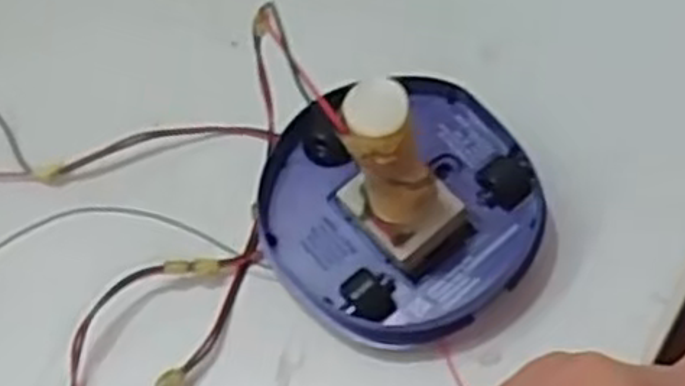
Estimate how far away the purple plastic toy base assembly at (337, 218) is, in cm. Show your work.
Edge pixels: (255, 212), (547, 212)
Actual span ≈ 10.8 cm
Span in pixels = 547 - 255 = 292 px
Focal length ≈ 980 px
Distance from the camera = focal length · actual span / span in pixels = 980 · 10.8 / 292 = 36.2 cm
